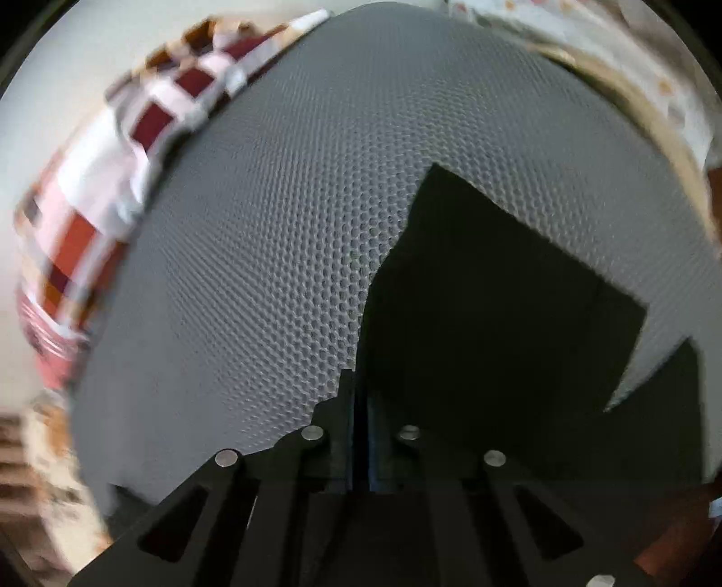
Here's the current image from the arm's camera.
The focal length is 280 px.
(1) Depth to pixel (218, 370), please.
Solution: I'd say 16.5 cm.
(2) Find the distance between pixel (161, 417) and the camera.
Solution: Approximately 18.7 cm.
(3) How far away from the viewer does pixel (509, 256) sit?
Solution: Depth: 12.5 cm.
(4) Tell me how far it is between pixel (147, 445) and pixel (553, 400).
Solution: They're about 34.0 cm apart.
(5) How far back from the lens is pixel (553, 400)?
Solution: Depth: 10.9 cm.
